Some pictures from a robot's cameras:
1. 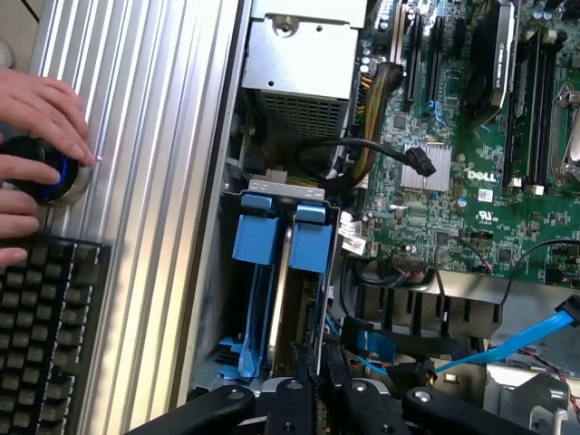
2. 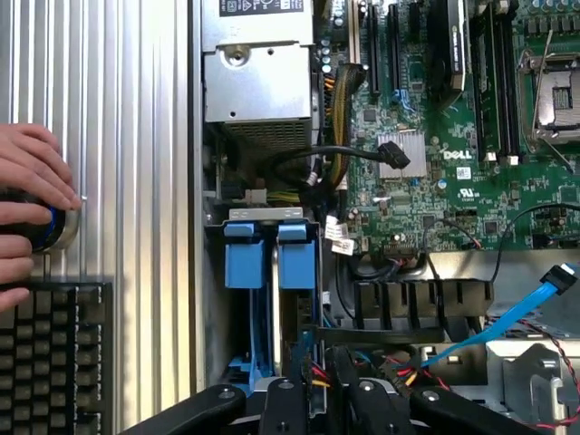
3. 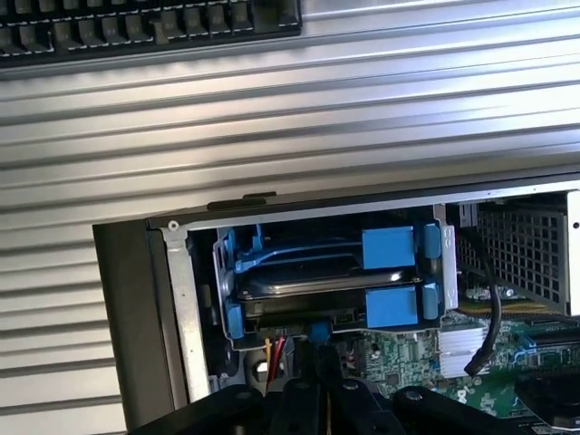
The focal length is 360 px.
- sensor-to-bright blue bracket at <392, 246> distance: 183 mm
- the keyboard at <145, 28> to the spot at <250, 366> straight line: 283 mm
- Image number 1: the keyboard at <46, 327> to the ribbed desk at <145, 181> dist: 168 mm
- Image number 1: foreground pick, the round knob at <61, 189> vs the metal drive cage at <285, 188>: the metal drive cage
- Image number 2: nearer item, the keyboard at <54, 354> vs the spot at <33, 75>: the keyboard at <54, 354>
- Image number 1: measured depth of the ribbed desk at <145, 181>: 382 mm
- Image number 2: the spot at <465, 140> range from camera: 347 mm
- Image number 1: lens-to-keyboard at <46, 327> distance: 330 mm
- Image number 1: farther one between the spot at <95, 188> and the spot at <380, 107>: the spot at <95, 188>
